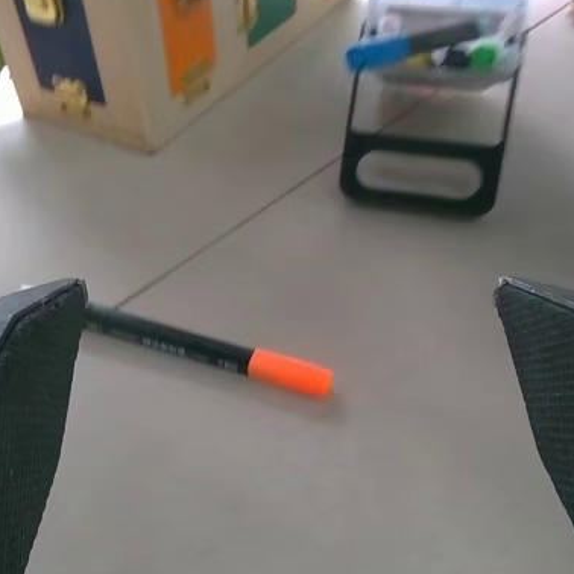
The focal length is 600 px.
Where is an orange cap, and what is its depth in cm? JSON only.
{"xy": [286, 371], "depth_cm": 22.6}
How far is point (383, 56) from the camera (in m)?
0.232
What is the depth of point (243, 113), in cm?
39.4
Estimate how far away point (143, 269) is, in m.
0.287
